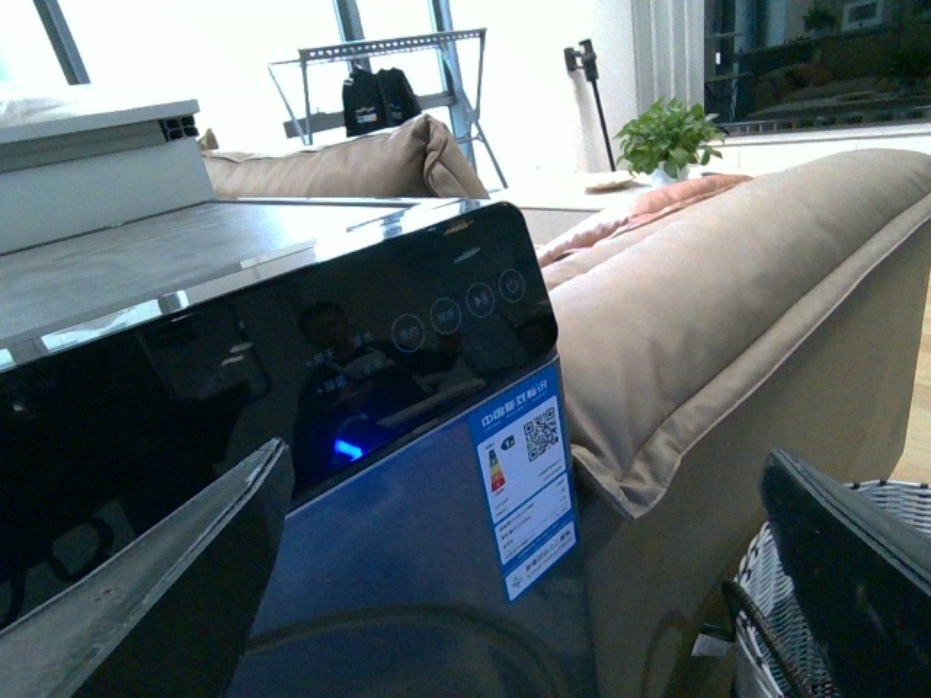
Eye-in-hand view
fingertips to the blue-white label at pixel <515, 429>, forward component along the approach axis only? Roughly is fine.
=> approximately 18 cm
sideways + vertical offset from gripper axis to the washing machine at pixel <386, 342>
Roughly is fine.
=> 5 cm left and 6 cm down
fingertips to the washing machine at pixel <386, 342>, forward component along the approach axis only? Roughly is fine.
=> approximately 15 cm
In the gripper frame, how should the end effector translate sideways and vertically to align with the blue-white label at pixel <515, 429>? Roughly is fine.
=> 2 cm right and 13 cm down
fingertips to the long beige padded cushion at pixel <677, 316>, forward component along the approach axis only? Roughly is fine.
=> approximately 37 cm
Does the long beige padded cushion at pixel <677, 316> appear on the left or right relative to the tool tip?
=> right
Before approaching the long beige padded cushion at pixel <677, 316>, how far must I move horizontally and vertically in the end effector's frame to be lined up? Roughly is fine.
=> 17 cm right and 15 cm down
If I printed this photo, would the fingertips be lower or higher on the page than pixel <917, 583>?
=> higher
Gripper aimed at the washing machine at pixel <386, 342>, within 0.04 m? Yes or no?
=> no
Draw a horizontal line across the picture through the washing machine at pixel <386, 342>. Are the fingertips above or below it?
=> below
